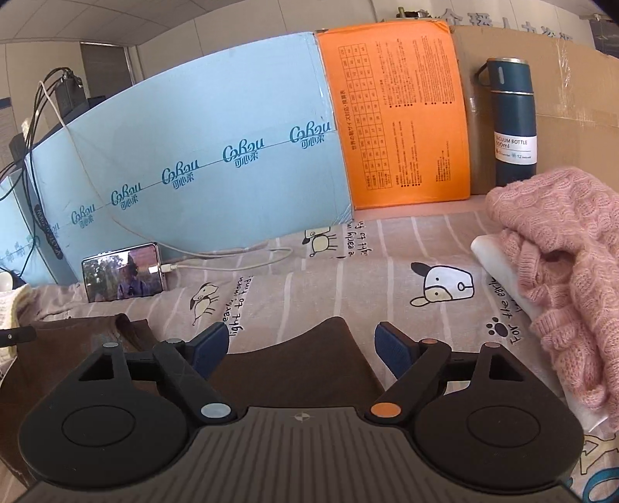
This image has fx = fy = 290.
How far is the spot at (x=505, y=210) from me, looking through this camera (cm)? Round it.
22 centimeters, roughly.
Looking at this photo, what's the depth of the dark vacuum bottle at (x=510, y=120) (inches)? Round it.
Depth: 10 inches.
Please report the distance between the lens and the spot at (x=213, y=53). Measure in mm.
Estimated at 270 millimeters.
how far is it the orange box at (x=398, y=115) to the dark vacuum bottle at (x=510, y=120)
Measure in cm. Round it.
Best guess: 16 centimeters.
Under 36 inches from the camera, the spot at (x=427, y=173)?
Yes.
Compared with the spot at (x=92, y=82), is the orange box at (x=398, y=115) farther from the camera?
No.
